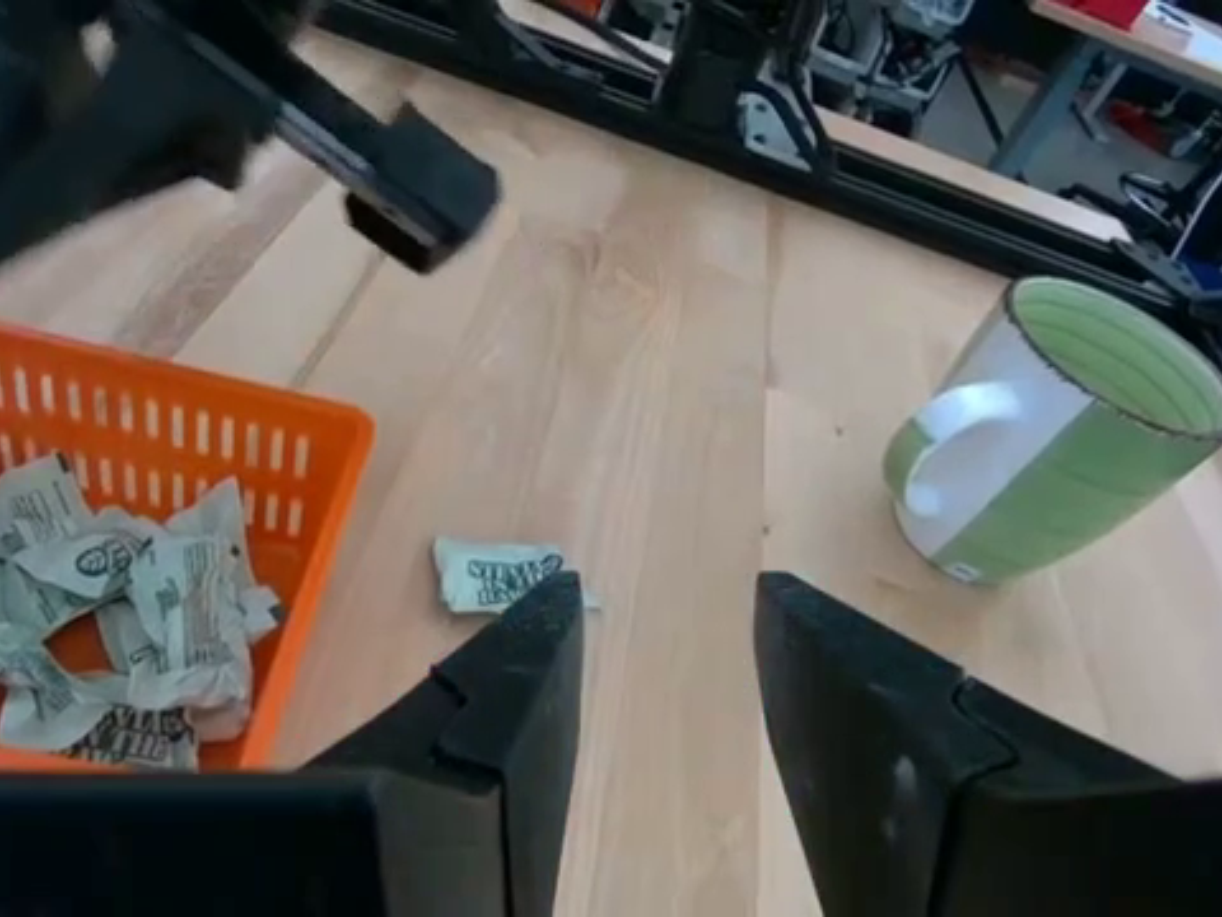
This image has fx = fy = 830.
wondering how long the pale green cup is
Use metres. Leave out the unit.
0.123
From this photo, how wide is the pale green cup in metres? Leave out the unit.
0.080
